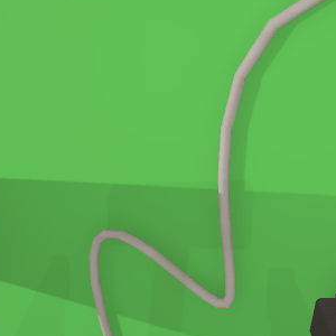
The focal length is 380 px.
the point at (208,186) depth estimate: 0.182 m
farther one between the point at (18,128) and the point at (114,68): the point at (18,128)
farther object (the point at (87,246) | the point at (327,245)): the point at (87,246)
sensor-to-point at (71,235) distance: 0.227 m
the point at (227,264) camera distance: 0.184 m
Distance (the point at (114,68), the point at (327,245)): 0.127 m
